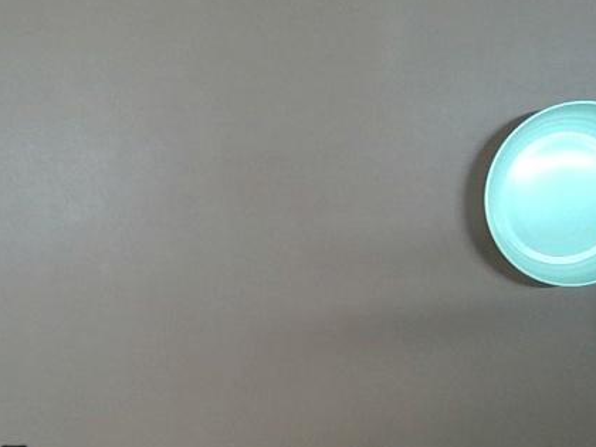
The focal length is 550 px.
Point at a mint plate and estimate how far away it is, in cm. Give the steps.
Pixel: (574, 192)
Edge pixels: (576, 101), (576, 285)
Size in the image = 285 - 101 = 184 px
Real size ≈ 19.9 cm
Depth = focal length · real size / size in the image = 550 · 19.9 / 184 = 59.5 cm
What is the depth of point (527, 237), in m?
0.611
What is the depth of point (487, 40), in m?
0.596
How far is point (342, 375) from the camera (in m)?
0.639
